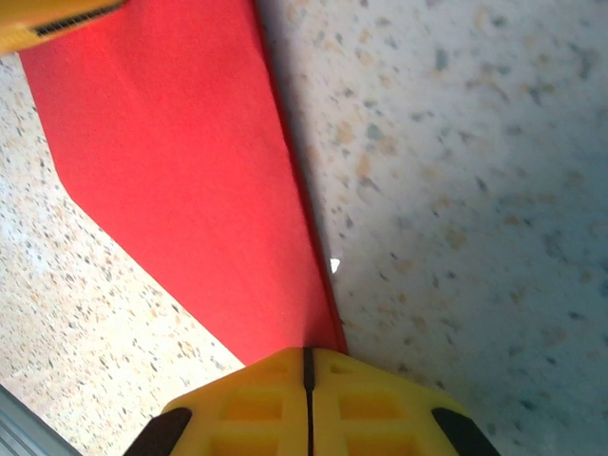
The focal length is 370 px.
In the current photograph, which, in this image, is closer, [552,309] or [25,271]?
[552,309]

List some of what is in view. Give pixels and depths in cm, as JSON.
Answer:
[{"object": "sheet", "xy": [181, 161], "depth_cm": 8.9}]

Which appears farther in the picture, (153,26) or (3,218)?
(3,218)

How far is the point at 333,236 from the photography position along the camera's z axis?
8.0 cm

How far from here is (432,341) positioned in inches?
2.97

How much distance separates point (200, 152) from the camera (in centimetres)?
8.4

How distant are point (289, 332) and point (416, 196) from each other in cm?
4.5

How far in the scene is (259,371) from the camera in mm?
76

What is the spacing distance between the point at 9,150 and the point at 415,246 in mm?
158

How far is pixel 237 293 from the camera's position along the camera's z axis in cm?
9.5

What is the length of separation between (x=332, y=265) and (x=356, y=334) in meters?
0.017

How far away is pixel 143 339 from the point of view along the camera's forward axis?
136 mm

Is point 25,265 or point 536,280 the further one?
point 25,265

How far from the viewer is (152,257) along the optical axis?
0.113 m

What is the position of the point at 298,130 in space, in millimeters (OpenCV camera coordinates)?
(-1, -21, 76)

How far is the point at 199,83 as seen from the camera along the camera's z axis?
0.256 feet

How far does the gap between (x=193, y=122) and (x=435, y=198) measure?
0.054 m

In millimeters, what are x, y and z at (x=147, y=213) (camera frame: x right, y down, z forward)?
(-44, -5, 104)
